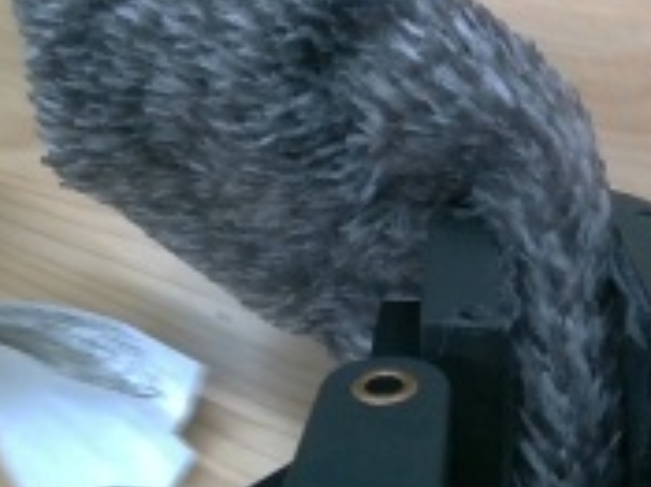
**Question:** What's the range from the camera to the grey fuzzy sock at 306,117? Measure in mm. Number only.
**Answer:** 102

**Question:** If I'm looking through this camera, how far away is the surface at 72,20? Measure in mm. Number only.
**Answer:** 108

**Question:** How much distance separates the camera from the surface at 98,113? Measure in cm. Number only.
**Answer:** 11.3

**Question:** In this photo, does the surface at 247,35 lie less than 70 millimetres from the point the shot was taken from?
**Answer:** no

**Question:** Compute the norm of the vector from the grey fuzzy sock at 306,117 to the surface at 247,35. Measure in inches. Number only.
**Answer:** 0.5

